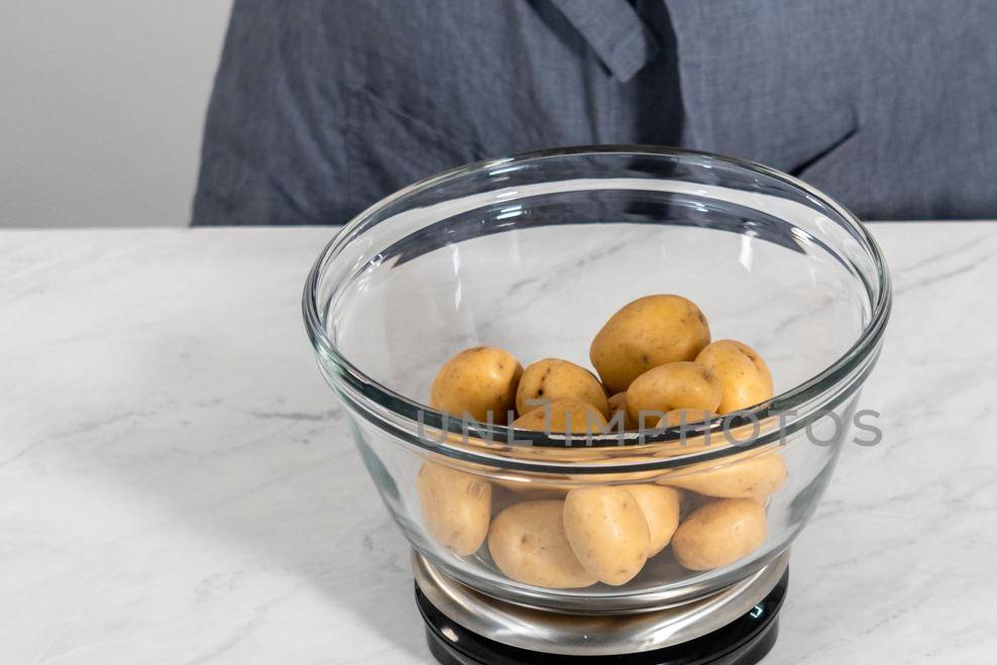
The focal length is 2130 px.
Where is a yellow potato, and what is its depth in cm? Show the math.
Location: (735, 477)
Opposite edges: (662, 481), (785, 473)
Size in the image = √((785 - 662)² + (481 - 473)²) = 123 px
Real size ≈ 5.3 cm
Depth = focal length · real size / size in the image = 2130 · 5.3 / 123 = 91.8 cm
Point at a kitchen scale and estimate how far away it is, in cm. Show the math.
Location: (599, 639)
Opposite edges: (428, 639), (777, 633)
Size in the image = √((777 - 428)² + (639 - 633)²) = 349 px
Real size ≈ 15.9 cm
Depth = focal length · real size / size in the image = 2130 · 15.9 / 349 = 97.0 cm
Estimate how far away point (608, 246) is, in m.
1.126
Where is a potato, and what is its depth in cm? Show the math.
Location: (648, 339)
Opposite edges: (591, 363), (701, 313)
Size in the image = √((701 - 591)² + (363 - 313)²) = 121 px
Real size ≈ 5.6 cm
Depth = focal length · real size / size in the image = 2130 · 5.6 / 121 = 98.6 cm
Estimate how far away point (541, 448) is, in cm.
88.2
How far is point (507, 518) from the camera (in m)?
0.920
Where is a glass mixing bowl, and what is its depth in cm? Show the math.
Location: (556, 302)
Opposite edges: (319, 350), (880, 340)
Size in the image = √((880 - 319)² + (350 - 340)²) = 561 px
Real size ≈ 28.1 cm
Depth = focal length · real size / size in the image = 2130 · 28.1 / 561 = 106.7 cm
